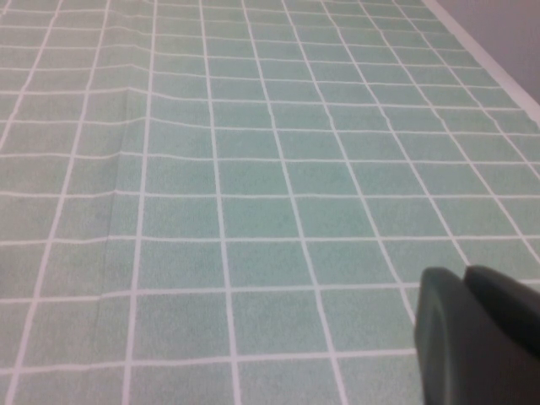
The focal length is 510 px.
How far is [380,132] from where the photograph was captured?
42.0cm

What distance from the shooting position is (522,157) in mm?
417

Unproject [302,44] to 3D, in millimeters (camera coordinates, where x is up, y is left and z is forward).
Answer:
(175, -36, 532)

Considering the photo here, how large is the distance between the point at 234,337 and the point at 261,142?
178mm

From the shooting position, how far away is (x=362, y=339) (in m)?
0.267

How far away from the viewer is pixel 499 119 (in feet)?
1.509

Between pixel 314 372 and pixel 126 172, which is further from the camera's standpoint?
pixel 126 172

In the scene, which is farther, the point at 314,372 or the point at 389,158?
the point at 389,158

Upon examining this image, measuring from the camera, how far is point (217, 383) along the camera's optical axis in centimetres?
24.0

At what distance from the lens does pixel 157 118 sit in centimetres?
40.0

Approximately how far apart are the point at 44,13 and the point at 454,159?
1.382ft

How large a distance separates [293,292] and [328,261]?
1.35 inches

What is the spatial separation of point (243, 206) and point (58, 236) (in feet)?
0.370

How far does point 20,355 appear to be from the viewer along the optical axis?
0.786 feet

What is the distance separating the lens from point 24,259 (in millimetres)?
282

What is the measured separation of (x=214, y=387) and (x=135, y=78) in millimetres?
296

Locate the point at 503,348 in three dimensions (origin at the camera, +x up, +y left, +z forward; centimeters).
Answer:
(-2.2, -3.9, 8.6)

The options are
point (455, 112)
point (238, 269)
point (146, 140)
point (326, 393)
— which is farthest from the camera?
point (455, 112)

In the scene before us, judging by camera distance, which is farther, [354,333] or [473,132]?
[473,132]

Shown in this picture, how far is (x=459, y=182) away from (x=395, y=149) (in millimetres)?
55

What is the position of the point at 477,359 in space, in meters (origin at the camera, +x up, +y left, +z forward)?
(-0.023, -0.034, 0.083)

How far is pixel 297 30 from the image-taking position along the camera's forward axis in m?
0.557

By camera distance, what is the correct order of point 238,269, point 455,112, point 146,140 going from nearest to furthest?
point 238,269
point 146,140
point 455,112
